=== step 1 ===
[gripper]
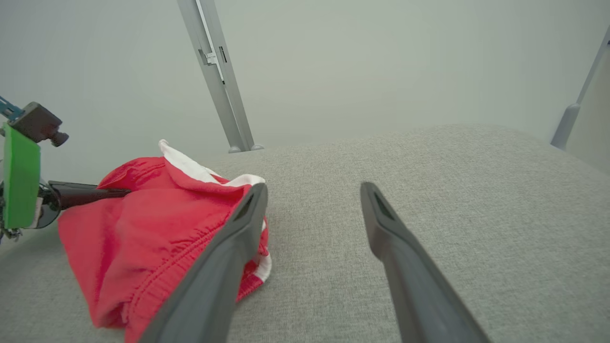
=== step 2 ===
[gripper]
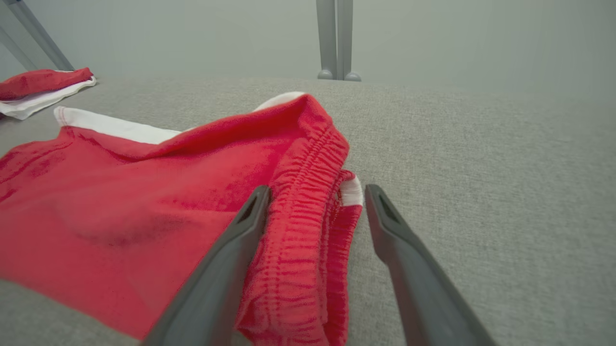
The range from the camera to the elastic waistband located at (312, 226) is 4 inches.
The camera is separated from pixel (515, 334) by 4 inches.
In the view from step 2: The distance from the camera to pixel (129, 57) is 29 inches.
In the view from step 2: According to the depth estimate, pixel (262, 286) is 3 inches from the camera.
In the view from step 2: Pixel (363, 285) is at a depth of 5 inches.
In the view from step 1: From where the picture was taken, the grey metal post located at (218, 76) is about 23 inches away.
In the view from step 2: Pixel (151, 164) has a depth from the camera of 7 inches.
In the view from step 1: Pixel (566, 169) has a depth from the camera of 9 inches.
